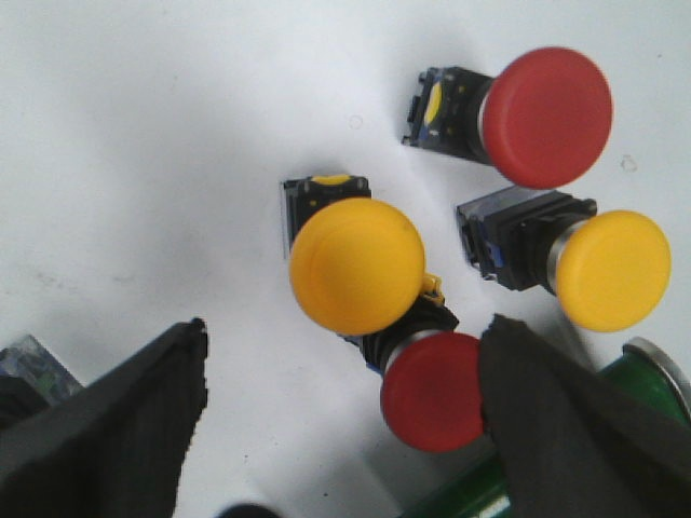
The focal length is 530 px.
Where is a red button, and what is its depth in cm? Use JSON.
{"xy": [547, 107], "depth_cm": 14.4}
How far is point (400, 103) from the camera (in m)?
0.21
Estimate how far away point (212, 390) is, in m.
0.22
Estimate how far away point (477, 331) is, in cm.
24.4
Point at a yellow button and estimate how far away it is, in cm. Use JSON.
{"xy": [615, 261], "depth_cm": 16.1}
